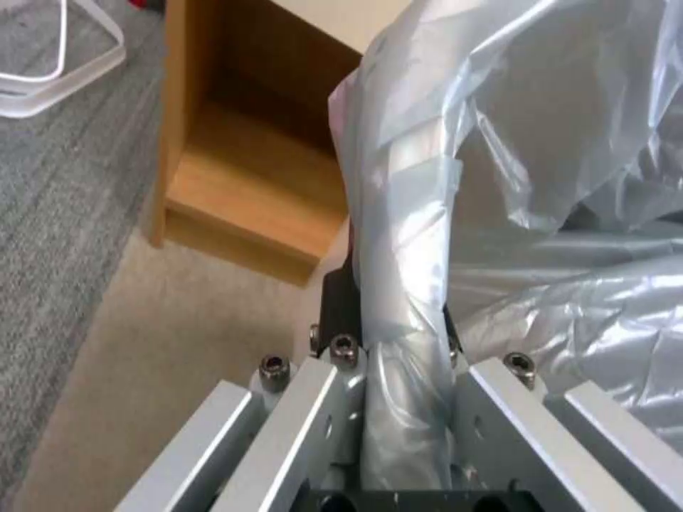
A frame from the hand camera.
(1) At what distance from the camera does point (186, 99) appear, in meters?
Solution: 0.406
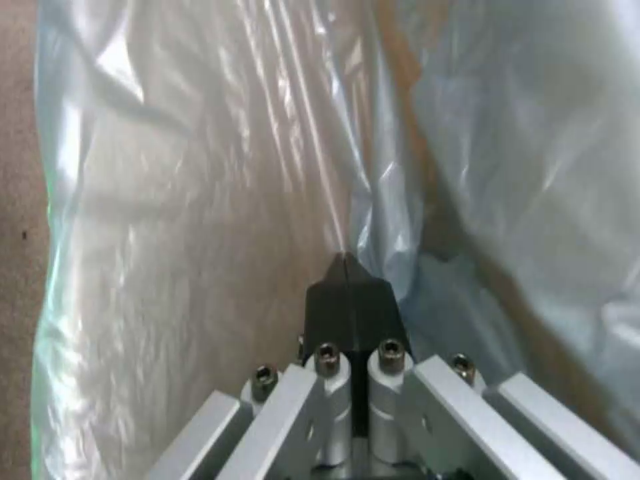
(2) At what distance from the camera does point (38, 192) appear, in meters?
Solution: 0.346
